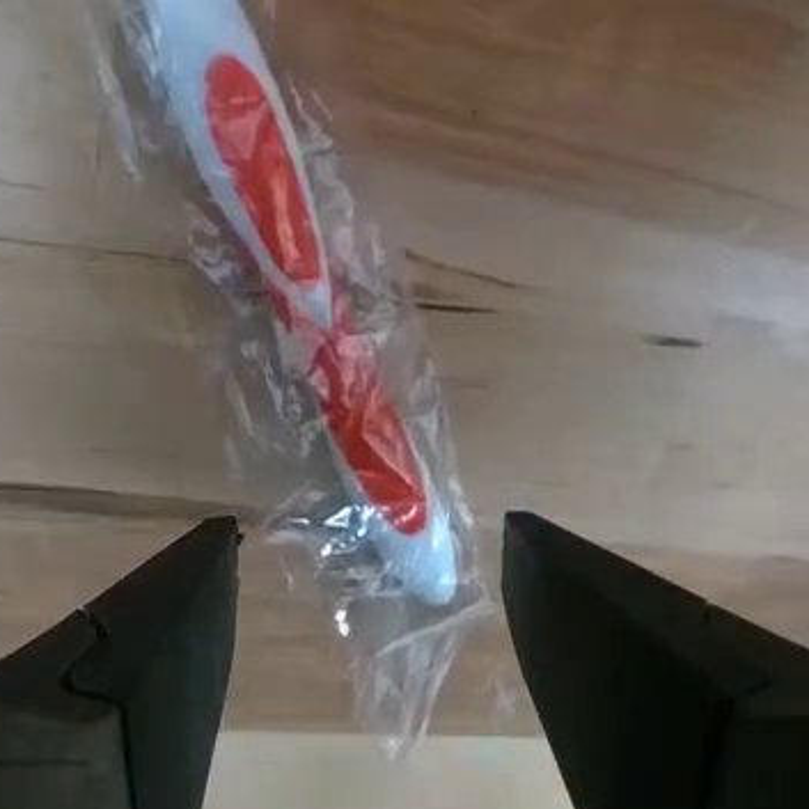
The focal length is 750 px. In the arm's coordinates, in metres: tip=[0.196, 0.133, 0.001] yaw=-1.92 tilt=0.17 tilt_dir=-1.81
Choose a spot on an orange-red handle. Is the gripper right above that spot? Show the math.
Orange-red handle: pixel (319, 310)
Where the gripper would land: (358, 499)
Offset right in the picture ≈ -0.008 m
Offset up in the picture ≈ 0.032 m
Picture right, in the arm's axes = (cos(yaw), sin(yaw)) = (cos(-1.92), sin(-1.92)) = (-0.342, -0.940)
Picture up, in the arm's axes = (-sin(yaw), cos(yaw)) = (0.940, -0.342)
Move = offset right × picture right + offset up × picture up = -0.008 × (-0.342, -0.940) + 0.032 × (0.940, -0.342) = (0.033, -0.003) m
Goal = tip + move = (0.196, 0.133) + (0.033, -0.003) = (0.229, 0.130) m
Length of the move = √(0.033² + (-0.003)²) = 0.033 m
Lined up (within 0.02 m)? 0.033 ≥ 0.02, so no
